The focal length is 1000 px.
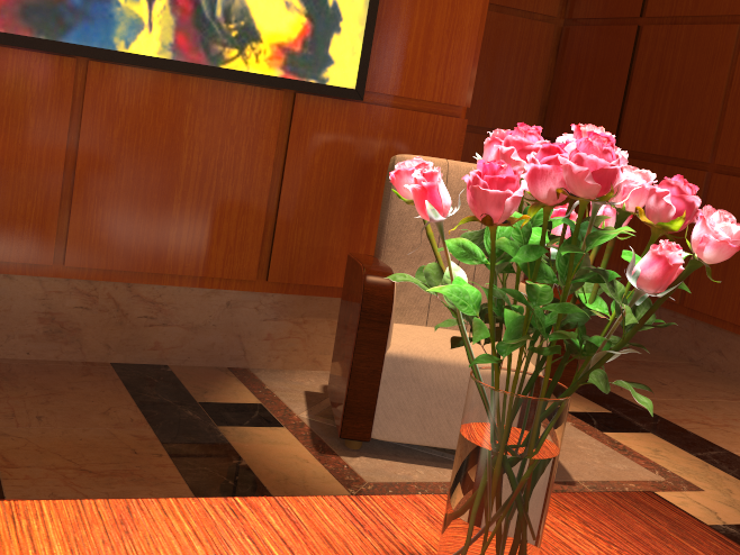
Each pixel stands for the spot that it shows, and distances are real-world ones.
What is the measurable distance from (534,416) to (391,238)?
2484mm

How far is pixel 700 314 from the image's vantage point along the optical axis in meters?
5.60

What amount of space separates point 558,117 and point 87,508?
5.90m

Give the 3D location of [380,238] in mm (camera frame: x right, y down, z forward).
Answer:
(37, -142, 3636)

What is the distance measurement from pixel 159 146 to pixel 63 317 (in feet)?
2.40

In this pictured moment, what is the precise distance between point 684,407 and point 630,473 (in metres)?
1.19

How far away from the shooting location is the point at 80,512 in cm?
129

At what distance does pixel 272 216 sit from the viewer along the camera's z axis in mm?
3910

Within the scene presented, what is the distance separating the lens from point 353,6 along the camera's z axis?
377 cm

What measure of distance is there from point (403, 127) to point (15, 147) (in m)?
1.52

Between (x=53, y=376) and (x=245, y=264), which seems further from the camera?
(x=245, y=264)

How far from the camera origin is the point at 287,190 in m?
3.89

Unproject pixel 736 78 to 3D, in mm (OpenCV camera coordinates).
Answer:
(1950, -1069, 5459)

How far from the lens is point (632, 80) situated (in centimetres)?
618

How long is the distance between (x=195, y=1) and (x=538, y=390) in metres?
2.66

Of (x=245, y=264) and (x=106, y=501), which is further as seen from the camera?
(x=245, y=264)

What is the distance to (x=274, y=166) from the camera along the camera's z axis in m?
3.87

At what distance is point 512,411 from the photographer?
1140mm

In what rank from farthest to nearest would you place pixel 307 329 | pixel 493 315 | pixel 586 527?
pixel 307 329, pixel 586 527, pixel 493 315

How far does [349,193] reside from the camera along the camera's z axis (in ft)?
13.1

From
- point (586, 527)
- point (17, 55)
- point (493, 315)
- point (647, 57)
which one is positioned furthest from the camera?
point (647, 57)

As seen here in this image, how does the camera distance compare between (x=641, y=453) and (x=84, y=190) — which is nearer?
(x=84, y=190)

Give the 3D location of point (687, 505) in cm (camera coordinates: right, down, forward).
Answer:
(103, 74, 335)
